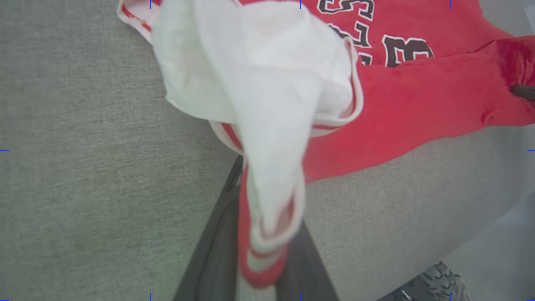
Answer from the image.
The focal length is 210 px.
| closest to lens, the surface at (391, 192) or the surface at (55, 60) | the surface at (55, 60) |
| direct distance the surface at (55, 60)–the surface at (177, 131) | 3.3 in |
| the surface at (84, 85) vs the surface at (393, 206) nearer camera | the surface at (84, 85) |
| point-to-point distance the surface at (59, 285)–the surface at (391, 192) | 9.9 in |
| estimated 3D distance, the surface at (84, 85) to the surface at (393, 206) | 10.2 in |
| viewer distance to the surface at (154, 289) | 4.9 in |
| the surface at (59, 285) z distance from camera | 4.3 in |
